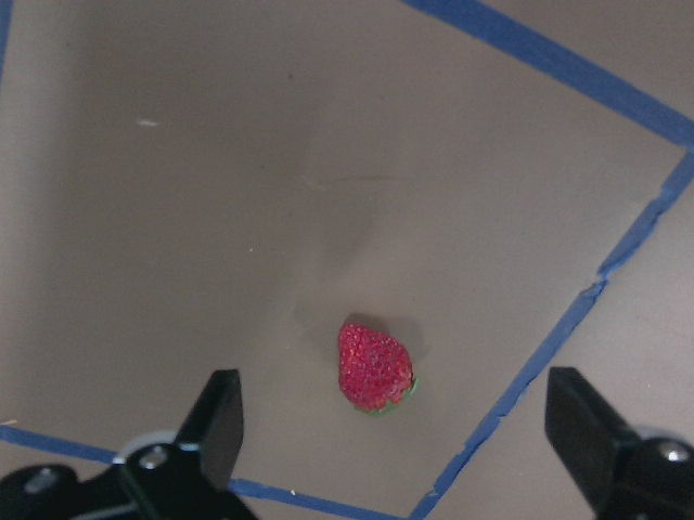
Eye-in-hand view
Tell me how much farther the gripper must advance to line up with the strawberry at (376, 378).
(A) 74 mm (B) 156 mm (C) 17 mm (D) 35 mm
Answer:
D
